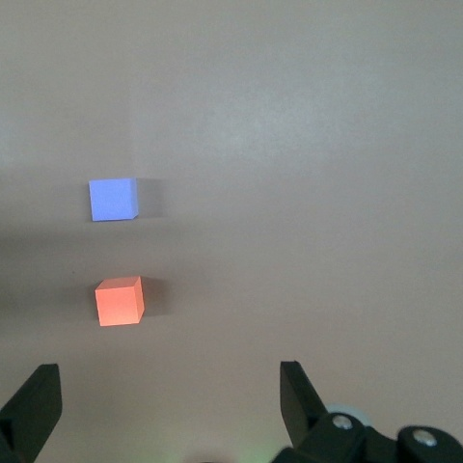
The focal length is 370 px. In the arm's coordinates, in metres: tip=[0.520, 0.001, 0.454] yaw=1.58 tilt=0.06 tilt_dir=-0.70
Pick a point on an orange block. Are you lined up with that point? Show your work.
Orange block: at (119, 294)
Where the gripper would land: (196, 224)
Offset right in the picture ≈ -0.119 m
Offset up in the picture ≈ -0.101 m
Picture right, in the arm's axes = (cos(yaw), sin(yaw)) = (cos(1.58), sin(1.58)) = (-0.009, 1.000)
Picture up, in the arm's axes = (-sin(yaw), cos(yaw)) = (-1.000, -0.009)
Move = offset right * picture right + offset up * picture up = -0.119 * (-0.009, 1.000) + (-0.101) * (-1.000, -0.009) = (0.102, -0.118) m
Goal = tip + move = (0.520, 0.001) + (0.102, -0.118) = (0.622, -0.117) m
Distance to move = sqrt(0.102^2 + (-0.118)^2) = 0.156 m
Lined up (within 0.02 m)? 0.156 >= 0.02, so no
